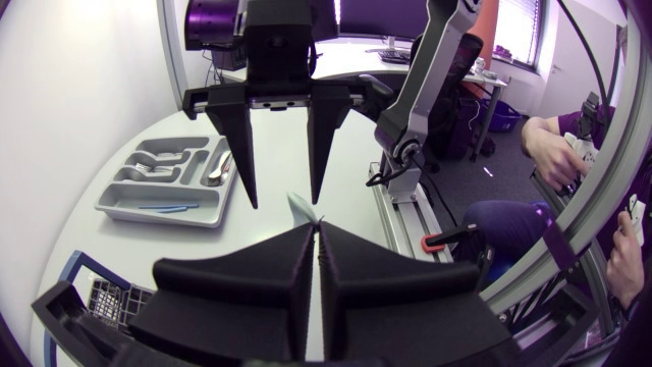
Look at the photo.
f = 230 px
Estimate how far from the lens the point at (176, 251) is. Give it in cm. 35.4 cm
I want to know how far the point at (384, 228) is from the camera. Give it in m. 0.389 m
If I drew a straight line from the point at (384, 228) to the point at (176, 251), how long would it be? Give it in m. 0.387 m
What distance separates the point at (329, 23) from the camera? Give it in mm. 1357 mm
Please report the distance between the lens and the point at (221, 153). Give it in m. 0.568 m
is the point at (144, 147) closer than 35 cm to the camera no
